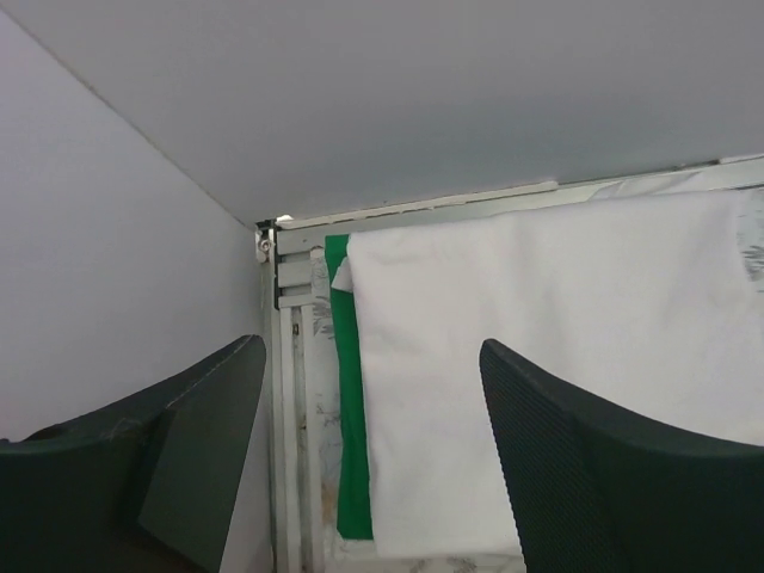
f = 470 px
TCP approach distance the white cloth seen at (627, 301):
87 mm
the white cloth seen at (627, 301) horizontal side vs hand:
right
